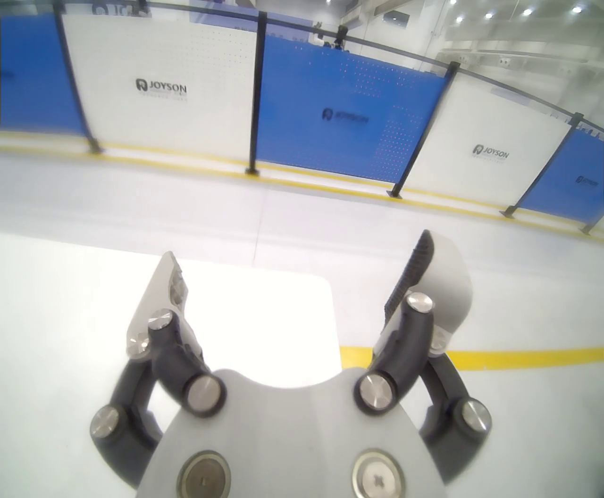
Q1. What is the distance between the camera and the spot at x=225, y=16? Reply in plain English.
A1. The spot at x=225, y=16 appears at a camera distance of 1.43 metres.

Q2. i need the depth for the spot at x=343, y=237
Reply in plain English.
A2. In camera coordinates, the spot at x=343, y=237 has a depth of 1.62 metres.

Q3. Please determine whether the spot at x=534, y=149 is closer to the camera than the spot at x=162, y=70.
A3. no

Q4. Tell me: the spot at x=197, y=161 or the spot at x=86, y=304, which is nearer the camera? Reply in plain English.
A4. In this photo, of the spot at x=197, y=161 and the spot at x=86, y=304, the one closer to the camera is the spot at x=86, y=304.

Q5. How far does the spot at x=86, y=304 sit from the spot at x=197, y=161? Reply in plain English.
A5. The Euclidean distance from the spot at x=197, y=161 to the spot at x=86, y=304 measures 1.94 metres.

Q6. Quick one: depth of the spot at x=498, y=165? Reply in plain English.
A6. The spot at x=498, y=165 sits 2.12 metres from the camera.

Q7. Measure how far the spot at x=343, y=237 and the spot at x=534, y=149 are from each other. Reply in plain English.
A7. A string stretched from the spot at x=343, y=237 to the spot at x=534, y=149 would measure 2.13 metres.

